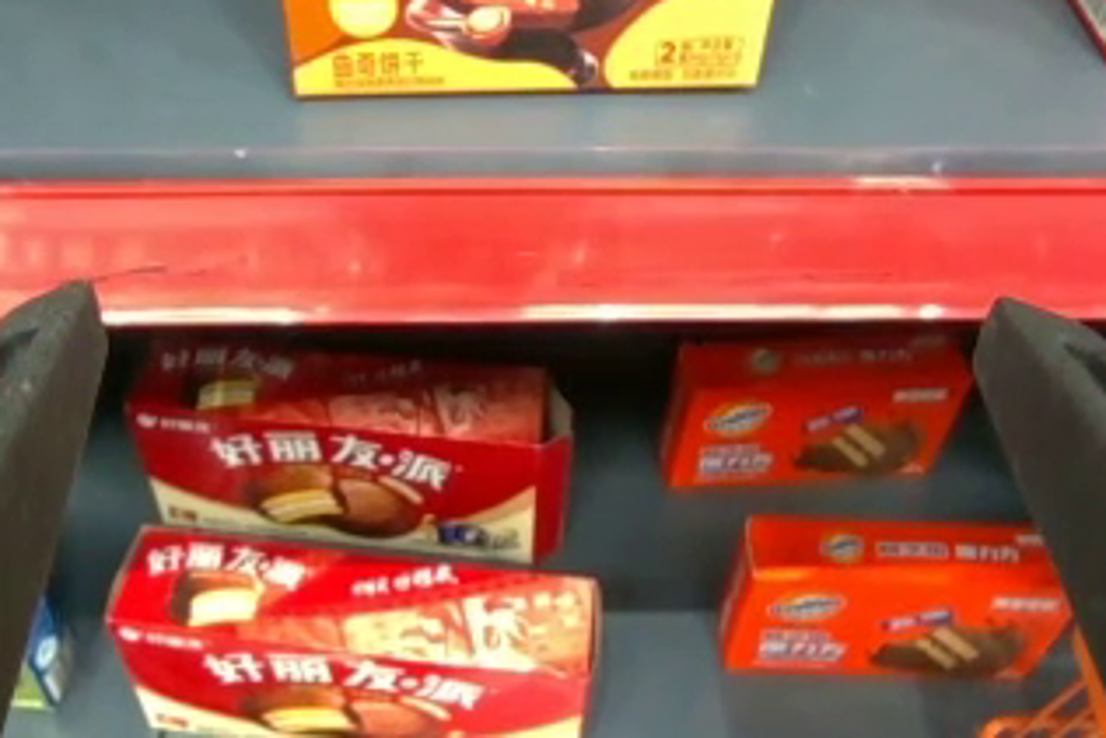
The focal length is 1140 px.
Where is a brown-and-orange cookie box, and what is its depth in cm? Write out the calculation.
Pixel: (414, 659)
Opposite edges: (111, 621), (590, 681)
Span in the image = sqrt((590 - 111)**2 + (681 - 621)**2) = 483 px
Actual span ~ 21.9 cm
Distance from the camera = focal length * actual span / span in the image = 1140 * 21.9 / 483 = 51.7 cm
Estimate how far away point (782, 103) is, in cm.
31.6
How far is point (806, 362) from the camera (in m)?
0.631
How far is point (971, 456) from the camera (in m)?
0.715
